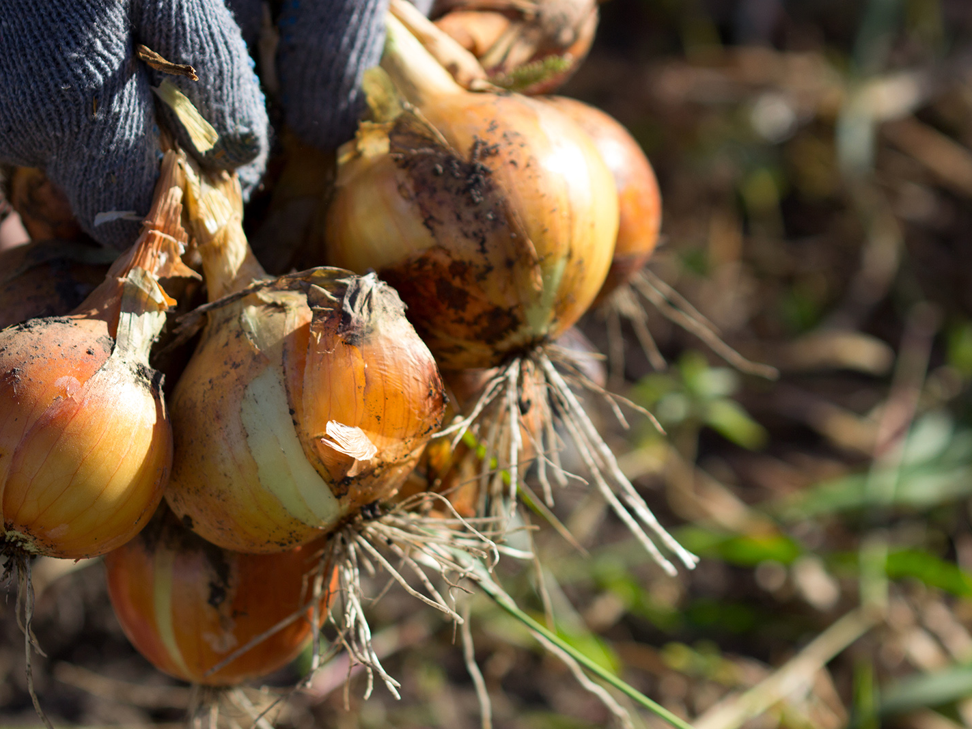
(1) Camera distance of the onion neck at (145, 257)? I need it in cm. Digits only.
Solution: 26
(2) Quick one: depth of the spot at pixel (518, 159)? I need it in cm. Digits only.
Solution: 27
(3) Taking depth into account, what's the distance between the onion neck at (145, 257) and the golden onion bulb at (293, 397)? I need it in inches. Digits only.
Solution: 2
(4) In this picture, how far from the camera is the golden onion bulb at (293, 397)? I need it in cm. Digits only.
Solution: 24
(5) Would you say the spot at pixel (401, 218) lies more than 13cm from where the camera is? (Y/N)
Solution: Y
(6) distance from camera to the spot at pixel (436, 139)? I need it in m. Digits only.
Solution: 0.27
